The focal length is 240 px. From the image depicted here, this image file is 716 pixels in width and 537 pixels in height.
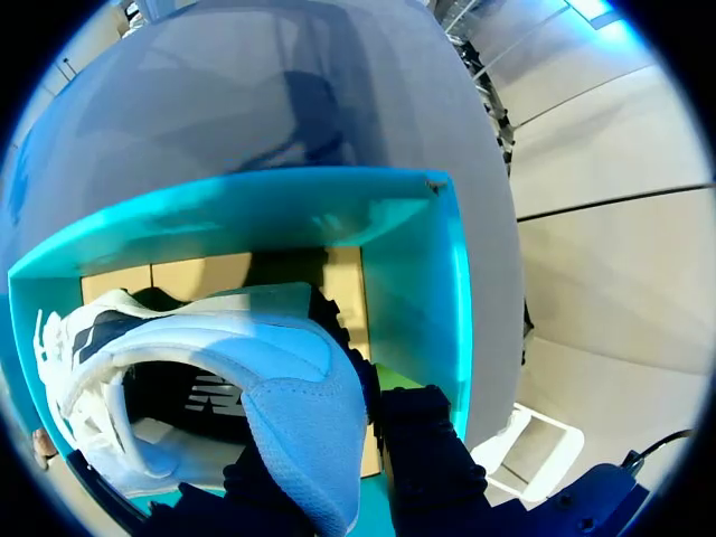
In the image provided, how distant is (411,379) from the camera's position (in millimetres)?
133

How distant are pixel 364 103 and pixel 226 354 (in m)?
0.282

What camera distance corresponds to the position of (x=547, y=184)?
808 millimetres

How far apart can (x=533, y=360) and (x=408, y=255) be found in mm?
1533

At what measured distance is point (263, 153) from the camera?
20.1 cm

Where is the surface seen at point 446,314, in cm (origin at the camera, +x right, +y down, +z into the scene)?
(3.8, 1.7, 9.4)

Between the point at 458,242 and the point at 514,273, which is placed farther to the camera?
the point at 514,273

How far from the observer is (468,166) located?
0.257 meters

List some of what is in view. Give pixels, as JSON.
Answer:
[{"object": "shoe", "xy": [280, 393]}]

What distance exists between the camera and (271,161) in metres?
0.203

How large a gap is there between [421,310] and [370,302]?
91 mm

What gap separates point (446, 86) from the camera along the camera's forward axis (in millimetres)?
257

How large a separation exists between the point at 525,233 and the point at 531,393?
3.063ft

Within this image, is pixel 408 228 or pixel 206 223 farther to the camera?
pixel 408 228

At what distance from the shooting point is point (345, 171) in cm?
7.8

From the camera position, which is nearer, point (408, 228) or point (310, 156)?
point (408, 228)

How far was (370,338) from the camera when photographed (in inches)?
8.35

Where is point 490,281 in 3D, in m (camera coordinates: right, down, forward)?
(0.168, 0.009, 0.263)
